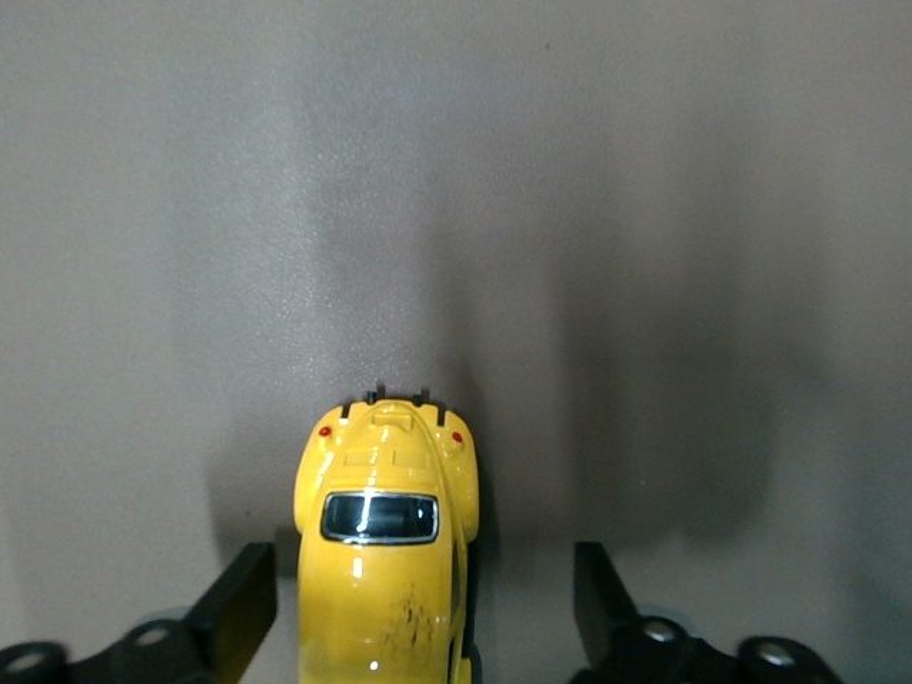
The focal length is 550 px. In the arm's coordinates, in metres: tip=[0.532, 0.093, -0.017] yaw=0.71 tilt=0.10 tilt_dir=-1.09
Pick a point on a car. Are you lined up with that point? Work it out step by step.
Car: at (382, 555)
Spot straight below the gripper: (425, 557)
Offset right in the image ≈ -0.005 m
Offset up in the image ≈ 0.027 m
Image right, in the arm's axes = (cos(yaw), sin(yaw)) = (cos(0.71), sin(0.71)) = (0.758, 0.652)
Image up, in the arm's axes = (-sin(yaw), cos(yaw)) = (-0.652, 0.758)
Move = offset right × image right + offset up × image up = -0.005 × (0.758, 0.652) + 0.027 × (-0.652, 0.758) = (-0.021, 0.017) m
New position = tip + move = (0.532, 0.093) + (-0.021, 0.017) = (0.511, 0.110) m
Distance to move = √((-0.021)² + 0.017²) = 0.027 m
Lined up (within 0.02 m)? 0.027 ≥ 0.02, so no
